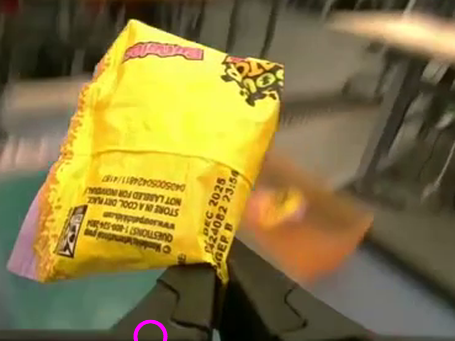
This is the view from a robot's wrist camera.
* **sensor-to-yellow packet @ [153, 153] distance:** 9.3 cm
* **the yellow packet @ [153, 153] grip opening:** 4.9 cm
